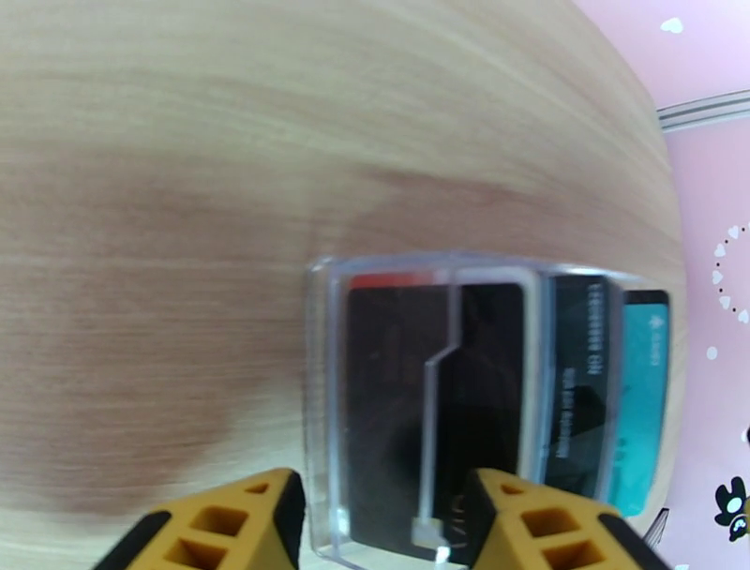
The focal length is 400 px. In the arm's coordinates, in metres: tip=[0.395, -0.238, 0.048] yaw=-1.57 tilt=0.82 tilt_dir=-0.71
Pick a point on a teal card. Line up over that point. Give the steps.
Teal card: at (642, 395)
Going straight down, the gripper lands at: (318, 450)
Offset right in the picture ≈ 0.092 m
Offset up in the picture ≈ 0.014 m
Picture right, in the arm's axes = (cos(yaw), sin(yaw)) = (cos(-1.57), sin(-1.57)) = (0.001, -1.000)
Picture up, in the arm's axes = (-sin(yaw), cos(yaw)) = (1.000, 0.001)
Move = offset right × picture right + offset up × picture up = 0.092 × (0.001, -1.000) + 0.014 × (1.000, 0.001) = (0.014, -0.092) m
New position = tip + move = (0.395, -0.238) + (0.014, -0.092) = (0.409, -0.330) m
Length of the move = √(0.014² + (-0.092)²) = 0.093 m
Already lined up (within 0.02 m)? 0.093 ≥ 0.02, so no
